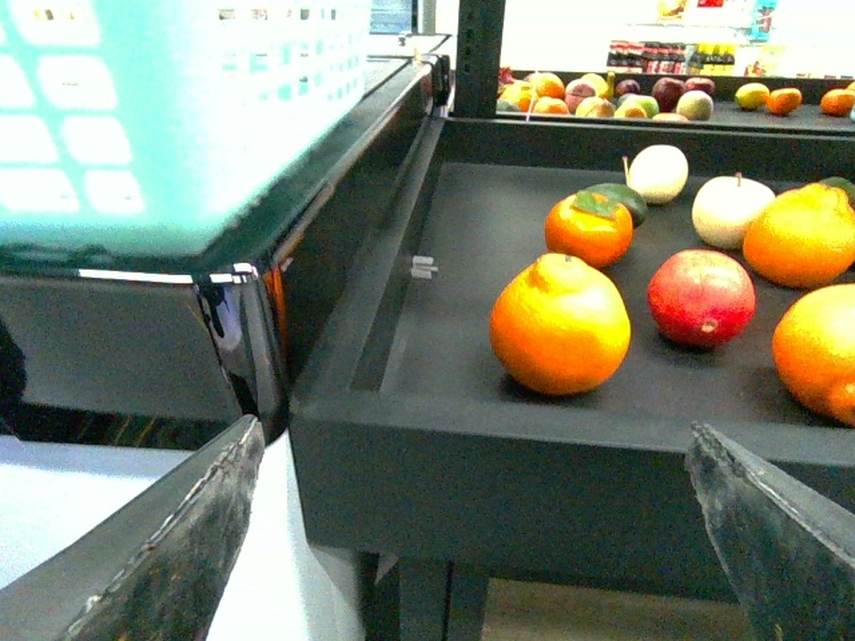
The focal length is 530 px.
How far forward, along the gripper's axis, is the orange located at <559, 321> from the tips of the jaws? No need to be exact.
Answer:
21 cm
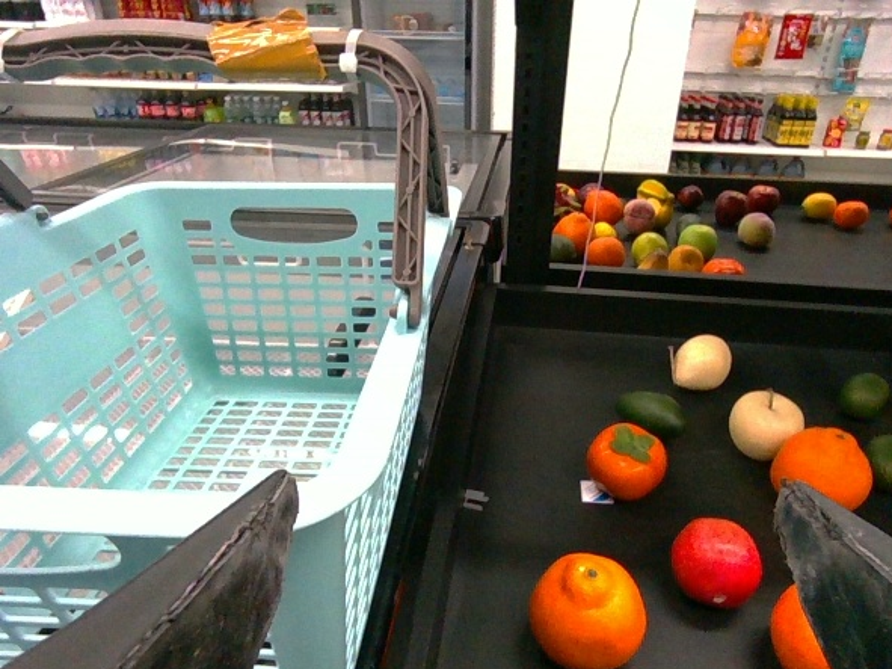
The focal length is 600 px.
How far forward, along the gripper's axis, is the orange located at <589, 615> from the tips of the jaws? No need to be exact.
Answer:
23 cm
